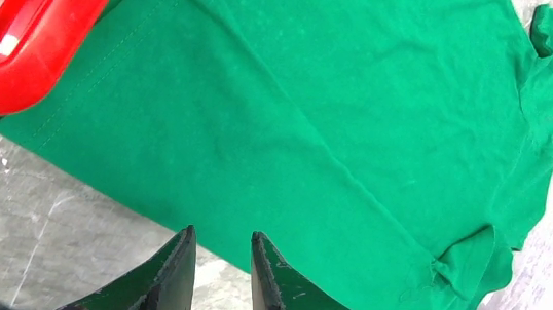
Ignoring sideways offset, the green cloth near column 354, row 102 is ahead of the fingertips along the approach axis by 0.167m.
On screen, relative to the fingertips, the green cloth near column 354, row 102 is higher.
